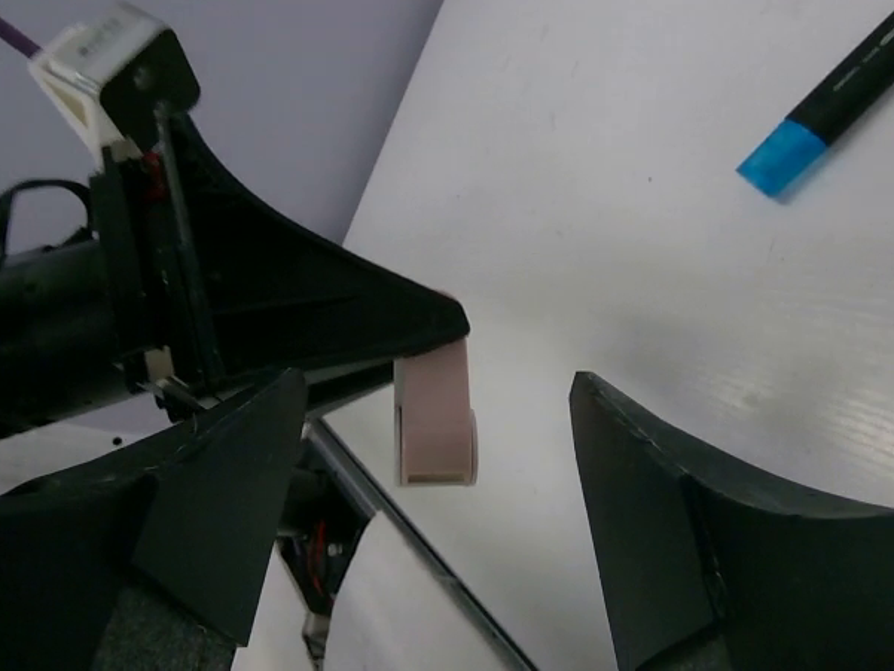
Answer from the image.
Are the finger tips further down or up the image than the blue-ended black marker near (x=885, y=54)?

down

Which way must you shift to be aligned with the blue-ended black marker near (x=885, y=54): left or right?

right

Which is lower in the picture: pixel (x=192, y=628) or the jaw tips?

pixel (x=192, y=628)

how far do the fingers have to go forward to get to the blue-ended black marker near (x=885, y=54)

~16.6 centimeters

